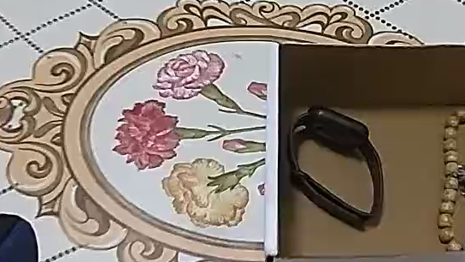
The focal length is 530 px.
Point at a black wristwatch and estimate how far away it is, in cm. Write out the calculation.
Pixel: (332, 130)
Opposite edges: (335, 110), (335, 217)
Apparent size = 217 − 110 = 107 px
Real size ≈ 6.5 cm
Depth = focal length × real size ÷ apparent size = 530 × 6.5 ÷ 107 = 32.2 cm
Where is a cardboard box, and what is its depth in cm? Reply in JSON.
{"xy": [403, 91], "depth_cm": 32.7}
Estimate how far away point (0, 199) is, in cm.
31.1
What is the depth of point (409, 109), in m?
0.341
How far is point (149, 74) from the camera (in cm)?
36.0
